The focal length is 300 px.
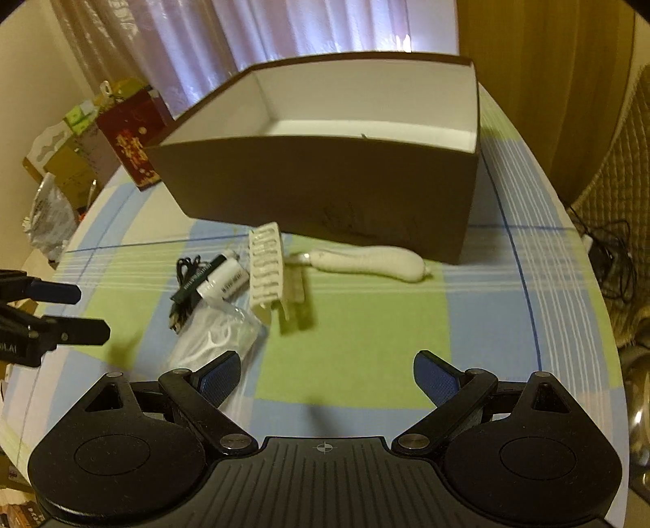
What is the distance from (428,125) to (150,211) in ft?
1.450

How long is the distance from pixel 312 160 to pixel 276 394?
0.596 ft

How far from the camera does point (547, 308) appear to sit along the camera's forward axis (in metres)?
0.209

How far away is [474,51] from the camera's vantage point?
0.443m

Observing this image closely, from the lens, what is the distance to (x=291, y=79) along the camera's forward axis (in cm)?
39.4

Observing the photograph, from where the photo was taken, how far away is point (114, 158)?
1.036 meters

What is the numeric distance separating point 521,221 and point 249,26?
148.1 cm

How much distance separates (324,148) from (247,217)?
14.9cm

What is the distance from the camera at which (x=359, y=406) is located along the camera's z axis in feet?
0.674

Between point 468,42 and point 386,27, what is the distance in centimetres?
85.8

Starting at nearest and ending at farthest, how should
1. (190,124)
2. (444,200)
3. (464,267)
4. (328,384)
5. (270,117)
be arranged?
1. (444,200)
2. (328,384)
3. (464,267)
4. (190,124)
5. (270,117)

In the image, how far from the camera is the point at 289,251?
30.5cm

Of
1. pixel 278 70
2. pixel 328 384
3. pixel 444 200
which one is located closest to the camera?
pixel 444 200

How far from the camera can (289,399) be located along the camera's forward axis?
0.219m

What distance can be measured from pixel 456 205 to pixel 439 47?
0.775 meters

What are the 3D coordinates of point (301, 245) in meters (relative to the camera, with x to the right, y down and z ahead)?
(-0.023, -0.037, 0.306)

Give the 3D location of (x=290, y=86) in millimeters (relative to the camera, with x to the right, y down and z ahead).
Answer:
(-54, -308, 407)

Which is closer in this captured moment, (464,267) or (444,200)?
(444,200)

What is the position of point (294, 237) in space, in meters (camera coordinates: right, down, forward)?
(-0.031, -0.046, 0.314)

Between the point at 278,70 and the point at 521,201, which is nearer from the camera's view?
the point at 521,201

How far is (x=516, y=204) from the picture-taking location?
278 millimetres

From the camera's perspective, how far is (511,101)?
20.36 inches

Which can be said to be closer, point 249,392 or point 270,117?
point 249,392
